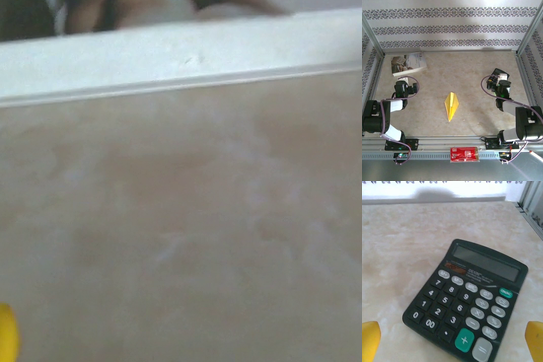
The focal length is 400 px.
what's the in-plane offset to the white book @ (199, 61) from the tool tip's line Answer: Left 0.009 metres; up 0.037 metres.
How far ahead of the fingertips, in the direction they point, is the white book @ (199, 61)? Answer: Roughly 0.141 metres.
